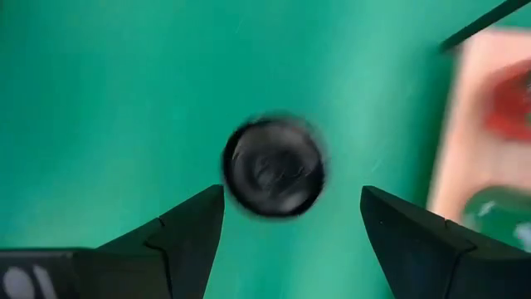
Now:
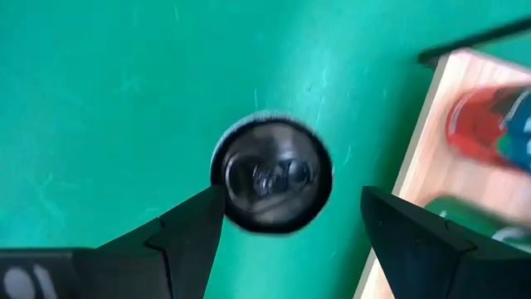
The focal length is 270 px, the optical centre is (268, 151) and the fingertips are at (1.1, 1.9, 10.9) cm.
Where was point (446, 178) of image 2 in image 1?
[493, 166]
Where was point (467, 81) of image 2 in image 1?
[495, 62]
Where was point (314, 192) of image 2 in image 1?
[311, 182]
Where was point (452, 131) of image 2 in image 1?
[488, 115]
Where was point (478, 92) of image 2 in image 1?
[508, 71]
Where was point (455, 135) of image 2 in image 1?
[492, 119]
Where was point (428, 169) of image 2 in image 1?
[469, 159]
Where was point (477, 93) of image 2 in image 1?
[507, 72]
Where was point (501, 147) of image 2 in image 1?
out of view
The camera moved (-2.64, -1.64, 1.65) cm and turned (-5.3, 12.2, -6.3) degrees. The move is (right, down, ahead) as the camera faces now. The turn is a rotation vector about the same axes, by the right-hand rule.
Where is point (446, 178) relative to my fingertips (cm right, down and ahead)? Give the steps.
Same point in image 1: (493, 166)
Lens distortion: small
Corrected for the turn = (493, 166) rotated by (5.3, -12.2, 6.3) degrees = (407, 159)
Disparity in x = 407 - 446 = -39 px
Pixels from centre = 407 - 268 = 139 px
Depth = (focal length * move right - pixels from centre * move ahead) / disparity = (270 * (-2.64) - 139 * 1.65) / (-39) = (-712.8 - 229.35) / (-39) = -942.15 / (-39) = 24.2 cm
Right of the camera: about 16.2 cm
Down from the camera: about 2.4 cm
From the fingertips = (right, down, depth) - fingertips = (16.2, 2.4, 24.2) - (1.1, 1.9, 10.9) = (15.1, 0.5, 13.3) cm
Between the fingers? no
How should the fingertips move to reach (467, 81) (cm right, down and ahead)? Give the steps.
Same point in image 1: (495, 62)
Lens distortion: small
Corrected for the turn = (495, 62) rotated by (5.3, -12.2, 6.3) degrees = (424, 68)
Disparity in x = 424 - 467 = -43 px
Pixels from centre = 424 - 268 = 156 px
Depth = (focal length * move right - pixels from centre * move ahead) / disparity = (270 * (-2.64) - 156 * 1.65) / (-43) = (-712.8 - 257.4) / (-43) = -970.2 / (-43) = 22.6 cm
Right of the camera: about 16.9 cm
Down from the camera: about -5.9 cm
From the fingertips = (right, down, depth) - fingertips = (16.9, -5.9, 22.6) - (1.1, 1.9, 10.9) = (15.8, -7.8, 11.7) cm
Between the fingers? no
